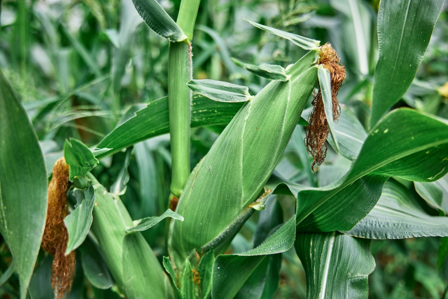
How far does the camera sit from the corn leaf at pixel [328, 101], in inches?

10.8 in.

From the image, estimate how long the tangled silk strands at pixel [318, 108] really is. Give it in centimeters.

11.8 cm.

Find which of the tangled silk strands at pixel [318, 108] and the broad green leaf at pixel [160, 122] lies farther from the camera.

The broad green leaf.

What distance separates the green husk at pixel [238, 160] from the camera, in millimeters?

317 mm.

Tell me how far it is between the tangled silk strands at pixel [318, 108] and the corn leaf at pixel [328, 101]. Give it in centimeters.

4.7 cm.

